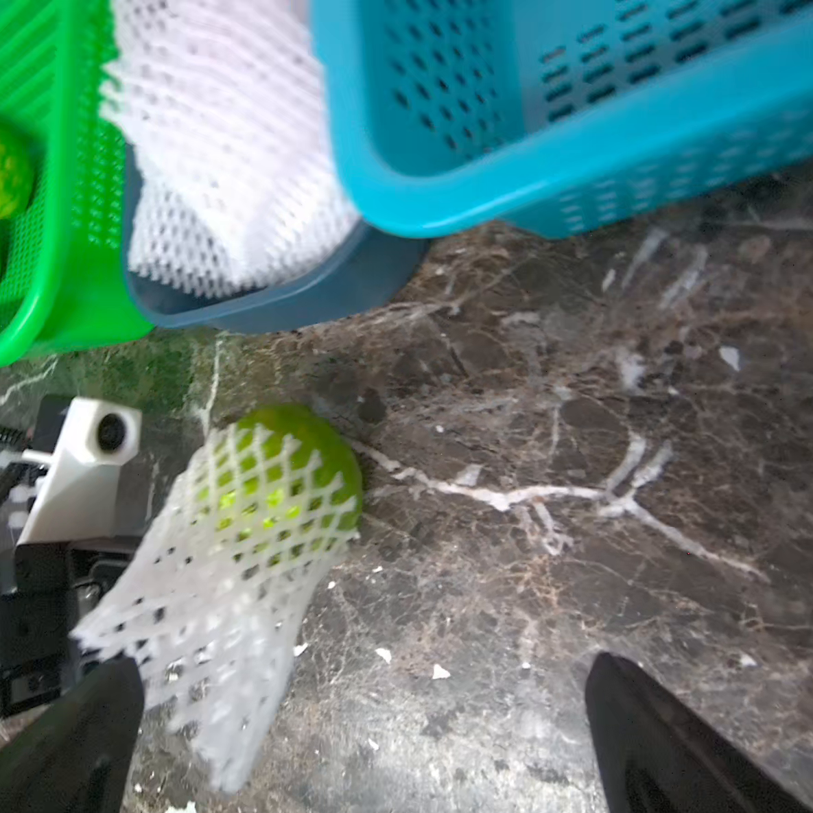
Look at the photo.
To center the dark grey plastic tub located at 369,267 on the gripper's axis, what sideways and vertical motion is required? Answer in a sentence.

The sideways and vertical offset from the gripper's axis to the dark grey plastic tub located at 369,267 is 0.4 cm to the right and 5.6 cm up.

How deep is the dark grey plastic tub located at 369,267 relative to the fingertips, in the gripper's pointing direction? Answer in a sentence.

Along where the gripper points, the separation between its tips and the dark grey plastic tub located at 369,267 is 13.9 cm.

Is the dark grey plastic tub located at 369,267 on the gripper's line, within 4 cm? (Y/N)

N.

